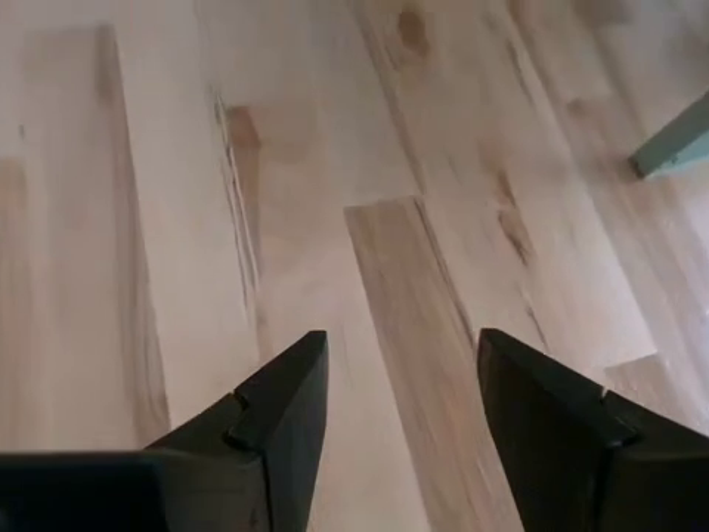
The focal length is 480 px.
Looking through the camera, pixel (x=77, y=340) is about 19.1 centimetres away.
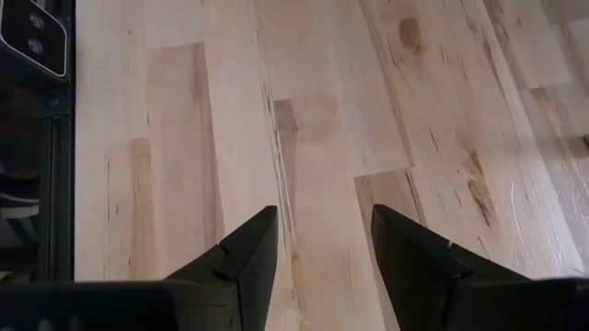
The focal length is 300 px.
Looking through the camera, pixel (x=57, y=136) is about 20.8 centimetres away.
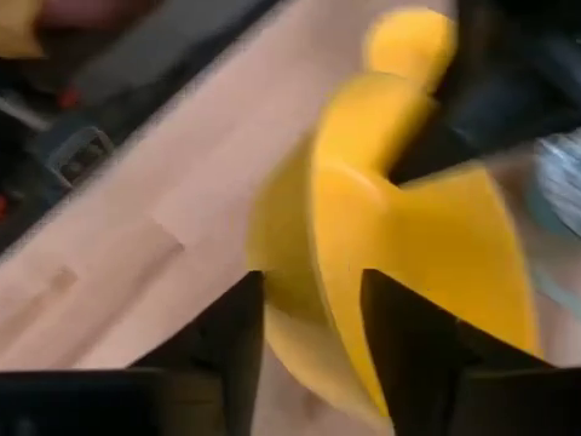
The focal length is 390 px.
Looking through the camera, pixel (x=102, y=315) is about 29.2 centimetres away.
